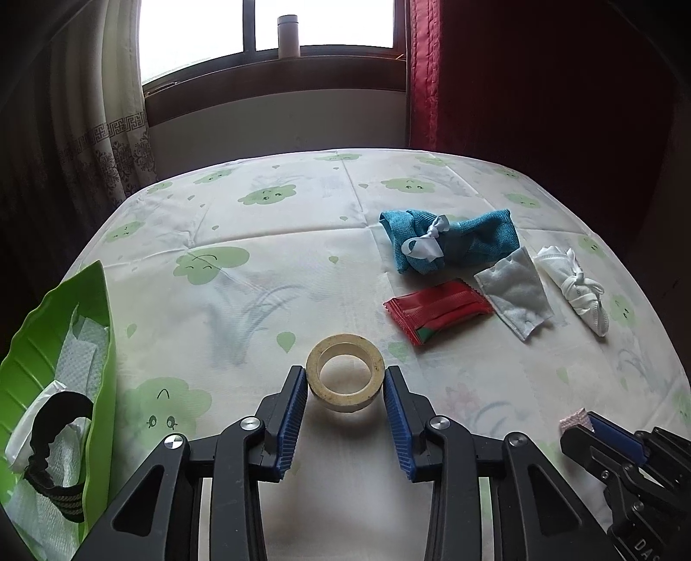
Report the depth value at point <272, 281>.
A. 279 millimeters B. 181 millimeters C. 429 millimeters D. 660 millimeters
B.
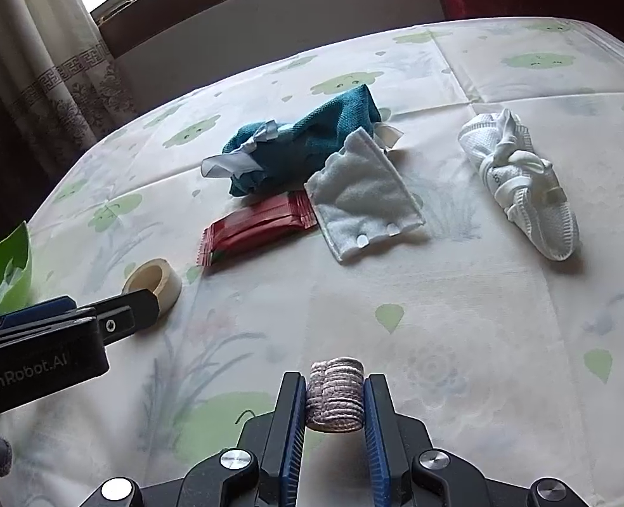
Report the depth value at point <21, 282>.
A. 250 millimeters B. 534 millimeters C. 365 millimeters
A.
